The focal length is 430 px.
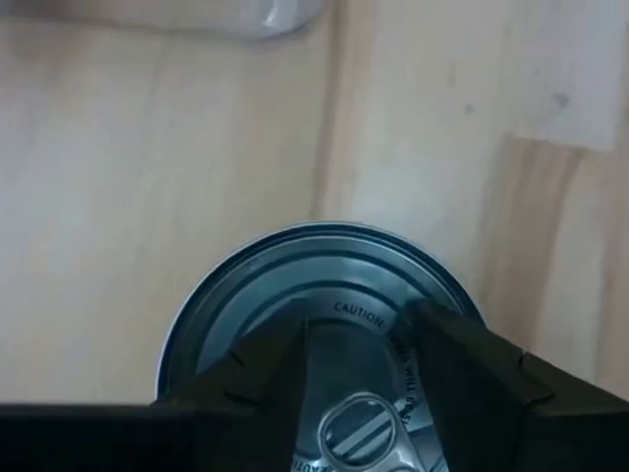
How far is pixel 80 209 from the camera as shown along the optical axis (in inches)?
5.35

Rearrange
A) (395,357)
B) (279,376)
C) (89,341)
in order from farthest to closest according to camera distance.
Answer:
(89,341) > (395,357) > (279,376)

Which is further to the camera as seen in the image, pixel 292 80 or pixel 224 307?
pixel 292 80

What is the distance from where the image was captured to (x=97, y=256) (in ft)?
0.443

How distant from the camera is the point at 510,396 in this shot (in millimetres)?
62

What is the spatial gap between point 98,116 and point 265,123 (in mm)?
53

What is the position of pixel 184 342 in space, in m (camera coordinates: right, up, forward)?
(-0.035, -0.029, 0.114)

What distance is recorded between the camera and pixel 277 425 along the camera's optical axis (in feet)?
0.222

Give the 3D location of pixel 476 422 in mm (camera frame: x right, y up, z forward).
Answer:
(28, -33, 73)

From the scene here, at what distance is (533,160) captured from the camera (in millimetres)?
139

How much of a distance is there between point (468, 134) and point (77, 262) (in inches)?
5.22

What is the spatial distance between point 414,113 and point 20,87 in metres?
0.128

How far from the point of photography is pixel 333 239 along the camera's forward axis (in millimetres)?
116

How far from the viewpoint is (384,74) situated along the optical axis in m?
0.140

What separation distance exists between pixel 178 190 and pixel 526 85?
0.120 m

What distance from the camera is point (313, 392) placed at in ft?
0.350

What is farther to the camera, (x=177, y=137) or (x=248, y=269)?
(x=177, y=137)

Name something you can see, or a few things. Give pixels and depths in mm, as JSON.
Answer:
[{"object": "blue tuna can", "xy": [320, 327], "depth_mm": 112}]
